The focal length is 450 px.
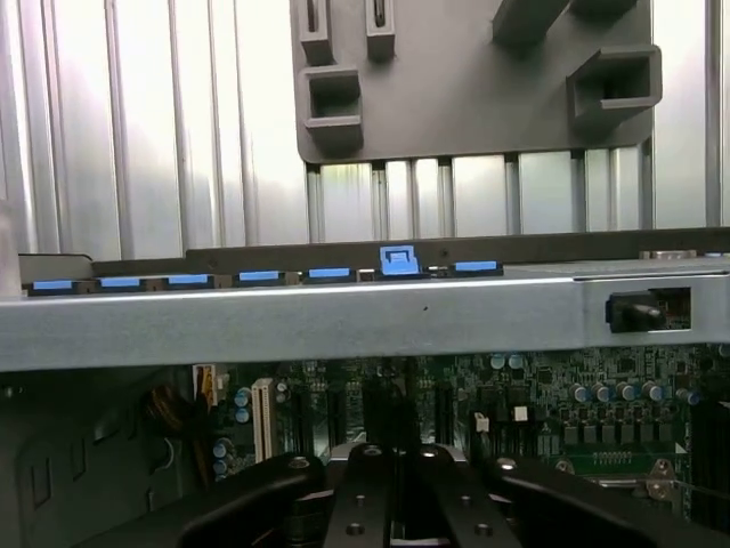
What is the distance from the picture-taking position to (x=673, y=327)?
0.105m

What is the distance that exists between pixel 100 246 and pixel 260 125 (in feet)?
0.413

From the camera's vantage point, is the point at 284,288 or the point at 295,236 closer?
the point at 284,288

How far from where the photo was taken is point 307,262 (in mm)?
264

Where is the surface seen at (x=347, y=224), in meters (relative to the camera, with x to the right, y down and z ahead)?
(-0.010, -0.034, 0.276)

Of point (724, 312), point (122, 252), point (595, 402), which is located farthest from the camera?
point (122, 252)

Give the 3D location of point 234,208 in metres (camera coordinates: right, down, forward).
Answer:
(-0.080, -0.044, 0.278)

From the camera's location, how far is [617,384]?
0.833 ft

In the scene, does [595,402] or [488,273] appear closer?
[488,273]

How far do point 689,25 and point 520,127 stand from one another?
4.59 inches

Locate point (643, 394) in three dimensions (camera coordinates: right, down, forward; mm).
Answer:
(159, 65, 252)

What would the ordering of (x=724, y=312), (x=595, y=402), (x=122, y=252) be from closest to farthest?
(x=724, y=312)
(x=595, y=402)
(x=122, y=252)

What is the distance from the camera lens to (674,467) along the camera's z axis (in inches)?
10.00

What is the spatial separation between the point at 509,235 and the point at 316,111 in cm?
13.7

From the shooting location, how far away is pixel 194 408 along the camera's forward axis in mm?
221

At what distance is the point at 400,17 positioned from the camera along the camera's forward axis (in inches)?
10.52

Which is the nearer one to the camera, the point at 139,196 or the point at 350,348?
the point at 350,348

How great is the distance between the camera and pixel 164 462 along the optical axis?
0.733 feet

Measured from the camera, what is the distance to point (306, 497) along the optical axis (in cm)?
9.7

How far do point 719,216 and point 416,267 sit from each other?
0.241 m

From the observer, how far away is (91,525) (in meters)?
0.168

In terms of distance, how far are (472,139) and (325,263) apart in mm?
115

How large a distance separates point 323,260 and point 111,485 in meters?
0.149
